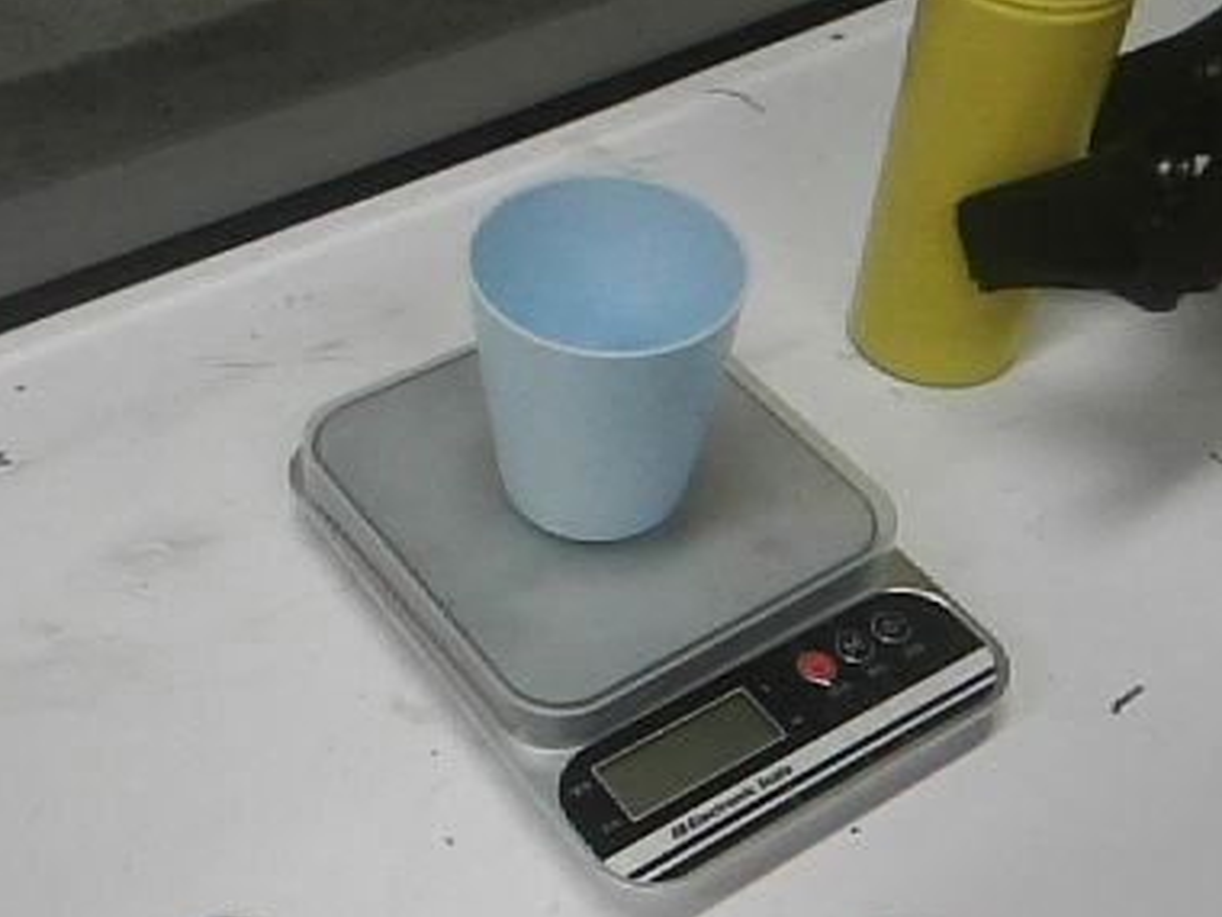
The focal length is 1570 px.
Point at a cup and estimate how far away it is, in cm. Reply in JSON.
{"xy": [609, 281], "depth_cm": 45.5}
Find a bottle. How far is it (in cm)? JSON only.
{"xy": [1011, 53], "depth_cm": 47.0}
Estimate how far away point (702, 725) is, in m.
0.447
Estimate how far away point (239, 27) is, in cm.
54.0
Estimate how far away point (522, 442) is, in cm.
43.9
